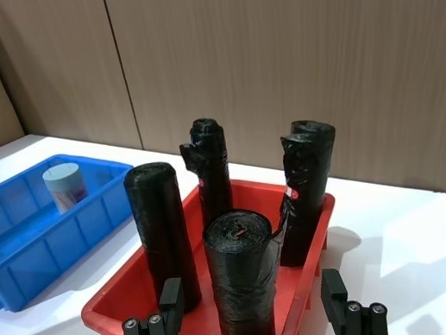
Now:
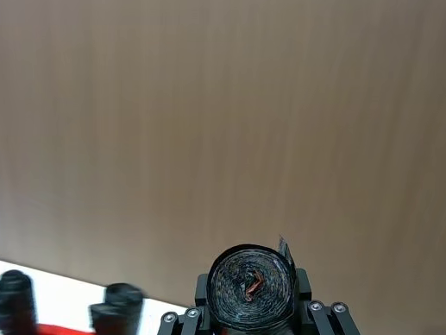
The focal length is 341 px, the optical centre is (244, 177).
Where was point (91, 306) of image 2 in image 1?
[283, 138]
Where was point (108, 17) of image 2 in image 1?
out of view
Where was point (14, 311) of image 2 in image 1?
[211, 151]
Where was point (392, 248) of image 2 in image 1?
out of view
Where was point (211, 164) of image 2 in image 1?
[377, 5]
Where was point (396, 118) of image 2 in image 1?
out of view
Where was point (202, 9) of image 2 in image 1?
out of view
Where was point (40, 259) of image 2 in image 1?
hidden
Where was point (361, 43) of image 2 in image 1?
out of view
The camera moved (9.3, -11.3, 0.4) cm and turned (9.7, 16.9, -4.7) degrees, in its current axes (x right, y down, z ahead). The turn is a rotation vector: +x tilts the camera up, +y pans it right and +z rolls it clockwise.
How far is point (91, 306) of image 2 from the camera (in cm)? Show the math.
Match in image 1: (283, 138)
Lens distortion: small
Without the rotation = (283, 138) rotated by (-9.7, -16.9, 4.7) degrees = (182, 195)
Parallax in y = 195 - 306 = -111 px
Pixels from centre = 195 - 177 = 18 px
Depth = (focal length * move down - pixels from centre * move ahead) / parallax = (341 * (-11.3) - 18 * 0.4) / (-111) = (-3853.3 - 7.2) / (-111) = -3860.5 / (-111) = 34.8 cm
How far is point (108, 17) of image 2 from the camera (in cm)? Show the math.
Match in image 1: out of view, so can't triangulate
Depth by eye: about 44.8 cm
